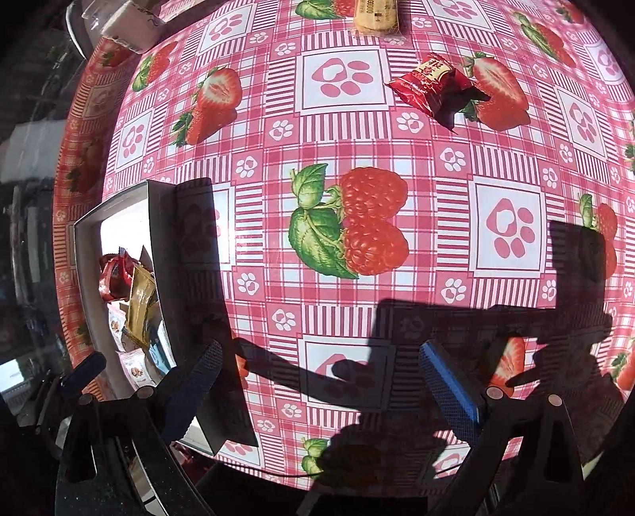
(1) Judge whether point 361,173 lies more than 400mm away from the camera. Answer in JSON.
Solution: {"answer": false}
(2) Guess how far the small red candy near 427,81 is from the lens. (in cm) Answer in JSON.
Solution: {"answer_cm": 11.5}
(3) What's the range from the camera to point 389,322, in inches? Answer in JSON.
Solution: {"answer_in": 6.7}
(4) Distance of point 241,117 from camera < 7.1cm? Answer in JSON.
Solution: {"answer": false}
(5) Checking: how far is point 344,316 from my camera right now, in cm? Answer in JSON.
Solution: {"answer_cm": 17.8}
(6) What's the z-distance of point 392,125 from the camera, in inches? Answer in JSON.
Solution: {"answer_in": 5.9}
